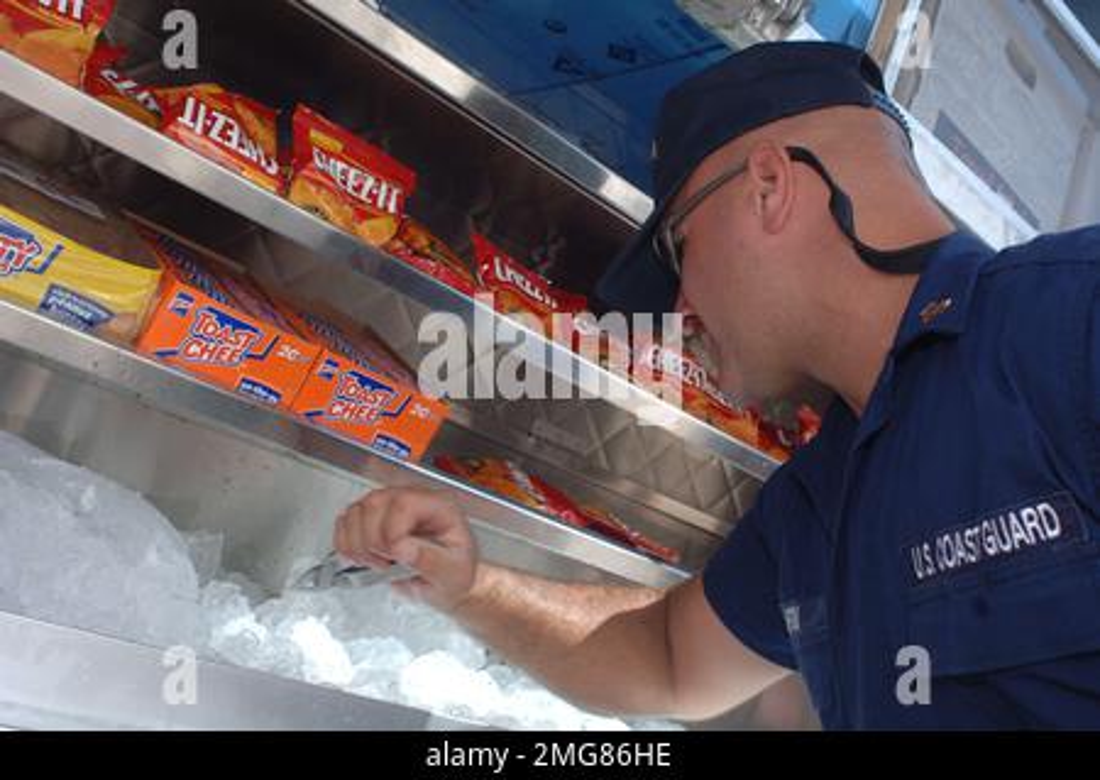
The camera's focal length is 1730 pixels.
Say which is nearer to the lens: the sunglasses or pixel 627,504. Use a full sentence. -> Between the sunglasses and pixel 627,504, the one that comes first in depth is the sunglasses.
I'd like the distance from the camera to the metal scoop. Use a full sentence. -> The estimated depth of the metal scoop from the camera is 1.31 m.
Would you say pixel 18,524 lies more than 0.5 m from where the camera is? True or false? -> true
